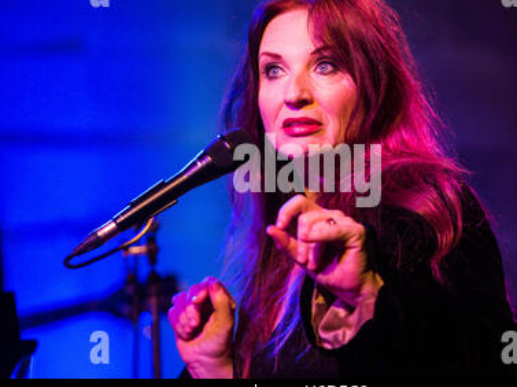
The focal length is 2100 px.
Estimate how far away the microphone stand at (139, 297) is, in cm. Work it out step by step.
Edge pixels: (152, 218), (154, 377)
Real span across the view ≈ 19.5 cm
Span in the image = √((154 − 152)² + (377 − 218)²) = 159 px
Distance from the camera = focal length × real span ÷ span in the image = 2100 × 19.5 ÷ 159 = 257.5 cm
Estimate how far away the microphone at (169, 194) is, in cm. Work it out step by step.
Edge pixels: (70, 258), (243, 131)
Real span across the view ≈ 23.8 cm
Span in the image = √((243 − 70)² + (258 − 131)²) = 215 px
Distance from the camera = focal length × real span ÷ span in the image = 2100 × 23.8 ÷ 215 = 232.5 cm
